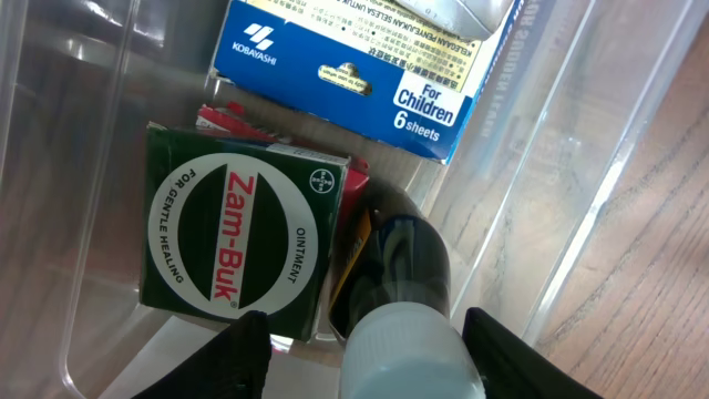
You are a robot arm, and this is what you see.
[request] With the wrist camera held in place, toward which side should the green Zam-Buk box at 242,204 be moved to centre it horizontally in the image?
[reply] Right
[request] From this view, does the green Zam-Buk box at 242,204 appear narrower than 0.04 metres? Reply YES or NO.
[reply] NO
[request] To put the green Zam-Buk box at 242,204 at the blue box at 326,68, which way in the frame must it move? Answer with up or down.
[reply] Up
